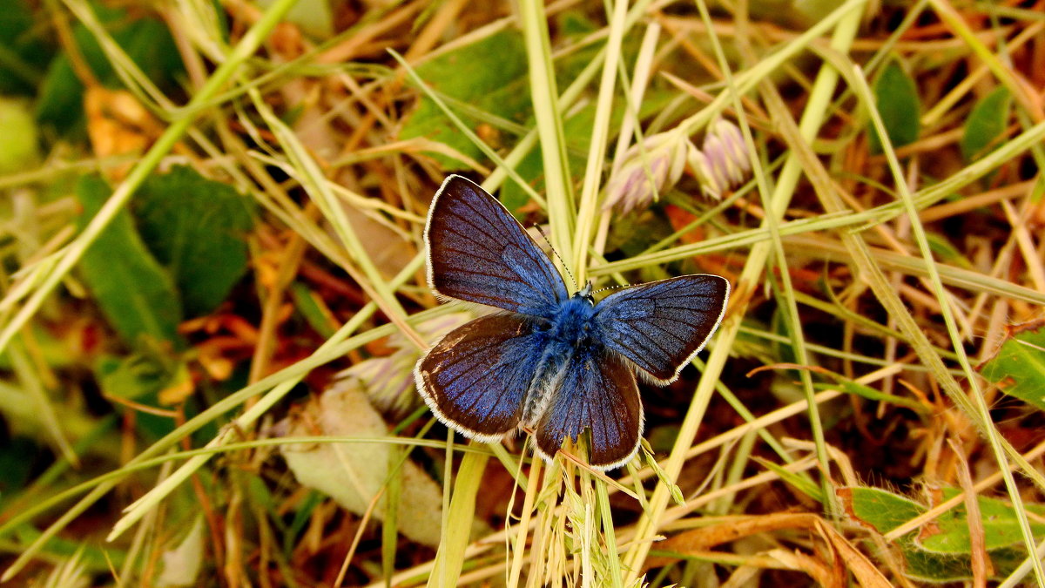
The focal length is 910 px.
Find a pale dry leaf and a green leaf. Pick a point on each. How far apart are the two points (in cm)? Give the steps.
Pale dry leaf: at (360, 462), depth ≈ 10.3 cm
Green leaf: at (126, 274), depth ≈ 11.4 cm
Offset in the image plane ≈ 3.8 cm
Depth offset = 11.4 - 10.3 = 1.1 cm
Distance = √(offset in the image plane² + depth offset²) = √(3.8² + 1.1²) = 4.0 cm
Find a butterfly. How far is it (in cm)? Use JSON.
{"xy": [549, 336], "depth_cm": 9.0}
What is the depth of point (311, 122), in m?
0.123
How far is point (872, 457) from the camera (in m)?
0.108
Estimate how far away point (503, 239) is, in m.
0.087
